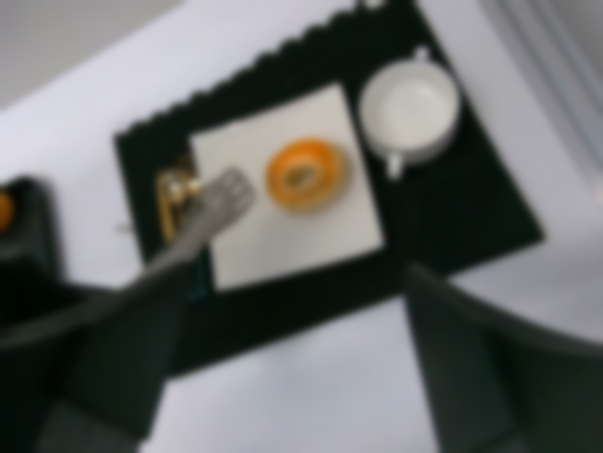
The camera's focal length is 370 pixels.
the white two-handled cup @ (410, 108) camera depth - 42.4 cm
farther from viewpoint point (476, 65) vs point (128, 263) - point (128, 263)
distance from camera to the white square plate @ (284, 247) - 44.5 cm
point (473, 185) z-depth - 40.3 cm
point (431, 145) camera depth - 37.8 cm
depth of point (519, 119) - 40.9 cm
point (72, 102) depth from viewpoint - 60.1 cm
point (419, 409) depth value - 38.9 cm
